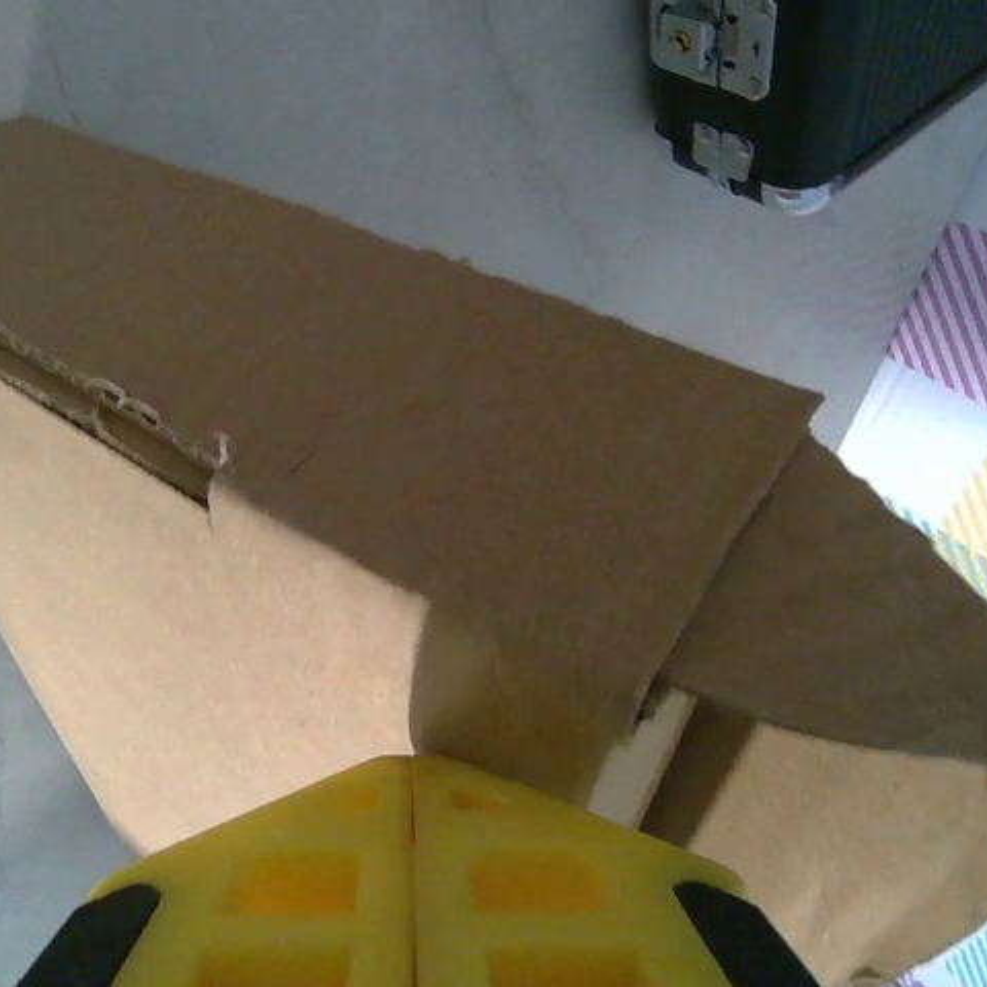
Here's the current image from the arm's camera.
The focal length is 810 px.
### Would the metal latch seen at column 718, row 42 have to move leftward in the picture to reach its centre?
Yes

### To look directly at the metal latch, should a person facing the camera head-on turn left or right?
Left

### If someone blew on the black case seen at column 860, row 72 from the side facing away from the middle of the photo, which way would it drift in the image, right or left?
Left

